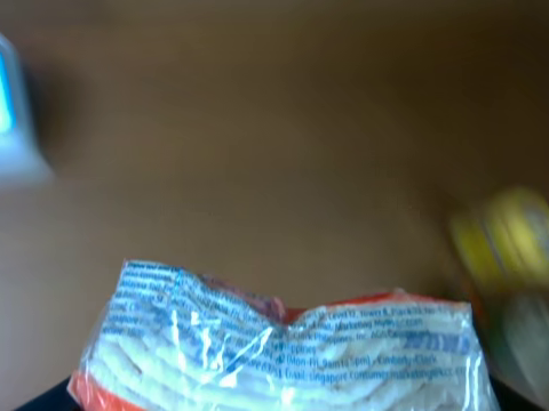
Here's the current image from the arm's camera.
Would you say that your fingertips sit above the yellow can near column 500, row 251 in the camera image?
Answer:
no
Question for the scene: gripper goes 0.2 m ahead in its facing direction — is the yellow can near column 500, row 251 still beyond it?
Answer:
yes
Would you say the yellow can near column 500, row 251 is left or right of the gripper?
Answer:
right
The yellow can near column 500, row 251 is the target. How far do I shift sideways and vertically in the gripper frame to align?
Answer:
right: 0.243 m, down: 0.152 m
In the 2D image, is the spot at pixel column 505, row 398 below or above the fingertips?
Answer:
below
